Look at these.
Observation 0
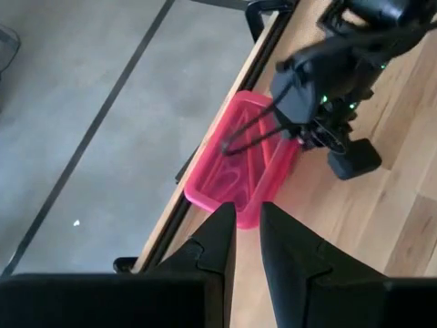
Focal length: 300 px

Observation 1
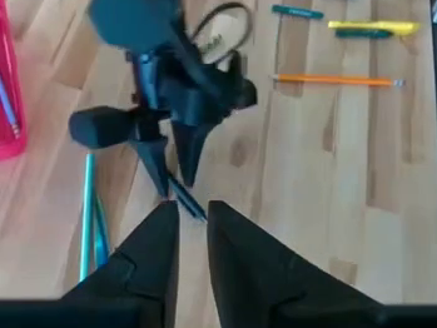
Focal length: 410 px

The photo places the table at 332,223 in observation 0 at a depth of 0.449 metres.
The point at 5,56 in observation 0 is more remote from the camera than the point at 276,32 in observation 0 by 1.874 metres.
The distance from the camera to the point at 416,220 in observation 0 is 0.411 metres.
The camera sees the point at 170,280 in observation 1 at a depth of 0.075 metres.
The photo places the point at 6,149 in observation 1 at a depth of 0.389 metres.
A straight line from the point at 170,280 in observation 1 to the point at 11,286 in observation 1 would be 0.359 metres long.
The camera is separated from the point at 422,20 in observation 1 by 0.646 metres.
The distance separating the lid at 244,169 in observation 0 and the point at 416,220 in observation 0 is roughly 0.268 metres.
